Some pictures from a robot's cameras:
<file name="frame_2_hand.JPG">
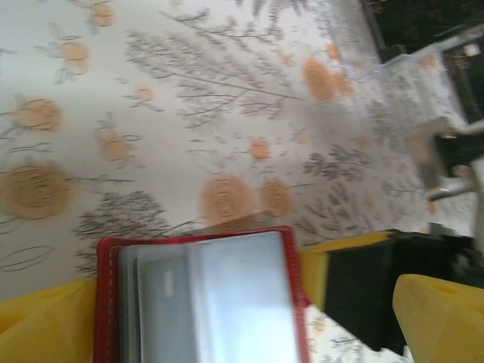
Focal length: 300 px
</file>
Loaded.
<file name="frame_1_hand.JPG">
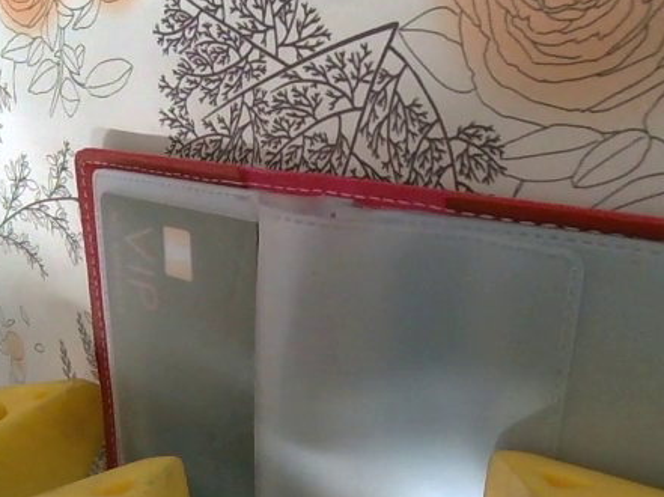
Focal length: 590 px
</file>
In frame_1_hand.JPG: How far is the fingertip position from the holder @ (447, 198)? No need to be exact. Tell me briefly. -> About 5 centimeters straight-line.
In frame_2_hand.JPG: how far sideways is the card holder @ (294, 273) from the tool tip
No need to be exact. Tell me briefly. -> Best guess: 3 centimeters right.
